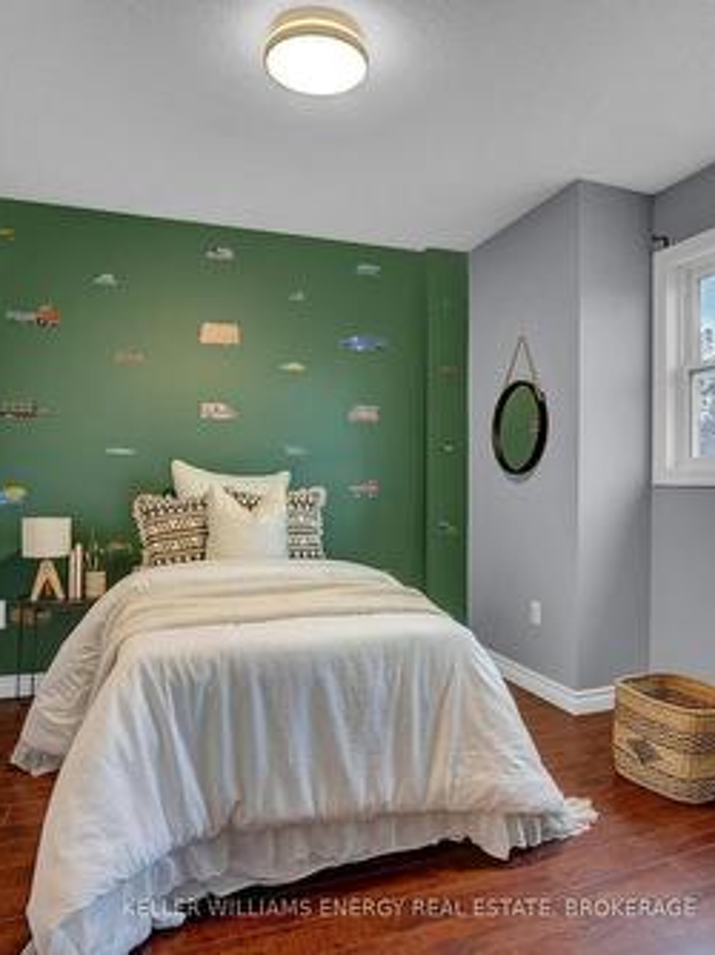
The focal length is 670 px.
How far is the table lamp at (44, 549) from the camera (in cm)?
307.6
